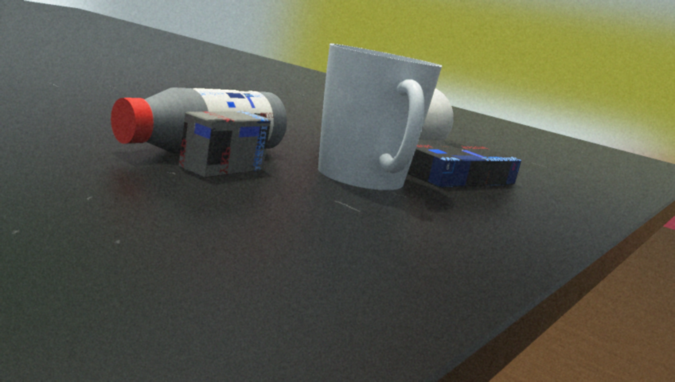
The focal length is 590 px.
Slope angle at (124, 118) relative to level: 90 degrees
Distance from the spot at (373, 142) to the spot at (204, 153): 0.12 m
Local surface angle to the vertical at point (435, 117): 14 degrees
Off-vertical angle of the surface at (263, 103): 49 degrees
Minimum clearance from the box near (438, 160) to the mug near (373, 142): 0.02 m
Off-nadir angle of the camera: 74 degrees
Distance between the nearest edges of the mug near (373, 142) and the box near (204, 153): 0.04 m
